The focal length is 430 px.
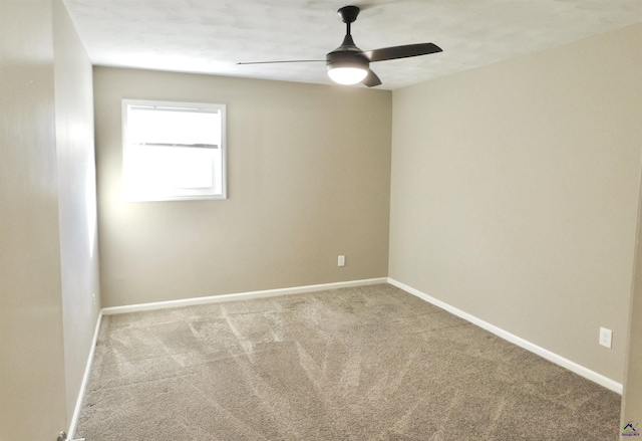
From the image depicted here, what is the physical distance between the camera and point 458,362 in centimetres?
331

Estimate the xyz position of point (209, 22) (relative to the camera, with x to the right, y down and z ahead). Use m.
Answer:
(-0.73, -1.29, 2.82)

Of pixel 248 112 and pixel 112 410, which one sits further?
pixel 248 112

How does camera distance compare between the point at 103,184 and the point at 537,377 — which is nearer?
the point at 537,377

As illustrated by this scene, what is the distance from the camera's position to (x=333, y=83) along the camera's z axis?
4.92 meters

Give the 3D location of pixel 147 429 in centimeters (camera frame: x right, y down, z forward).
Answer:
(-98, 118, 245)

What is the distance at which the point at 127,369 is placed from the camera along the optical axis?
10.4 ft

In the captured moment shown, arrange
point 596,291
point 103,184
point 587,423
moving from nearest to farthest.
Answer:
point 587,423, point 596,291, point 103,184

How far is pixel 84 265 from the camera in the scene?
10.2 feet

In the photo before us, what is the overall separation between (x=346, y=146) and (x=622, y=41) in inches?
112

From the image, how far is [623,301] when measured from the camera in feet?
9.32

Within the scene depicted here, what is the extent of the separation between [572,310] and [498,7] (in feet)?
7.16

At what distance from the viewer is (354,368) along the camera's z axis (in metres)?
3.20

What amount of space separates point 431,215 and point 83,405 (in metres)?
3.55

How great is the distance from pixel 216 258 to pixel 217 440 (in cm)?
248

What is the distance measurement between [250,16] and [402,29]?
103 cm

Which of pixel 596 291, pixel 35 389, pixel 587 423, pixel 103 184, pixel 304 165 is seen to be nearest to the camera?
pixel 35 389

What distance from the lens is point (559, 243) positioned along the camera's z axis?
10.7 feet

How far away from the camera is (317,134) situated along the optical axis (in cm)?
493

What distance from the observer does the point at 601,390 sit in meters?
2.92

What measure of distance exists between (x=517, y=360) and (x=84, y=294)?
3.27m

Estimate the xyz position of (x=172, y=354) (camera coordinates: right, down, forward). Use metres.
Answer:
(-1.18, 1.06, 3.41)

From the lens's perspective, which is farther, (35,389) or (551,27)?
(551,27)
